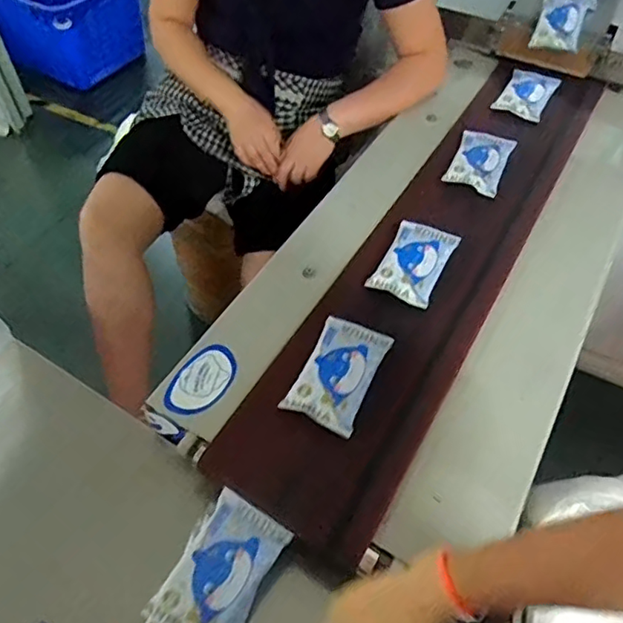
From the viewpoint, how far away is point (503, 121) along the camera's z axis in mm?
1022

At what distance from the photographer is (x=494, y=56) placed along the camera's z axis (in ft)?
3.750

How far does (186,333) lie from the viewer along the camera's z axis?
1708 mm

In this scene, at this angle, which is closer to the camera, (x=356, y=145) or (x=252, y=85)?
(x=252, y=85)

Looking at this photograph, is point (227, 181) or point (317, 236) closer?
point (317, 236)

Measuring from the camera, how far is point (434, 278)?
77.5 centimetres

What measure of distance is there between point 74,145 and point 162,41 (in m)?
1.403

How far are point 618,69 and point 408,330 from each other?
0.742 metres

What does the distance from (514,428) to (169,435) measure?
41.8 centimetres

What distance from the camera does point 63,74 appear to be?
216.4 cm

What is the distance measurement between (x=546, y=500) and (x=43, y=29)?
2.232 m

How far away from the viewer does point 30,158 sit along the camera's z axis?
214.8 cm

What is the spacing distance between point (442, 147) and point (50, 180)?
5.704 ft

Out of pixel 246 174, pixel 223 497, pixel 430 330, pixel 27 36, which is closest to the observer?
pixel 223 497

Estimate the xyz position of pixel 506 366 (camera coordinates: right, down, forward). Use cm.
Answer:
(24.3, 6.9, 70.8)

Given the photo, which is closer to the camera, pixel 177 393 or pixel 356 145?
pixel 177 393

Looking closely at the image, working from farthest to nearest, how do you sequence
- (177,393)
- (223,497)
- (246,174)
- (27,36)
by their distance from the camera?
(27,36), (246,174), (177,393), (223,497)

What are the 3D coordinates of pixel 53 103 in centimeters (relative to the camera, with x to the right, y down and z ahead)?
(-101.7, -81.8, 220.7)

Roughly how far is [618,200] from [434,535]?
101.2cm

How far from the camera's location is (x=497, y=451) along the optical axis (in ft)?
2.128

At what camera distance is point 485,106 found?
1.043m

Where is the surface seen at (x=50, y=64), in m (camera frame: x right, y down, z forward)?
(-0.994, -0.940, 2.130)

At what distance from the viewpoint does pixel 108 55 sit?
2133 mm
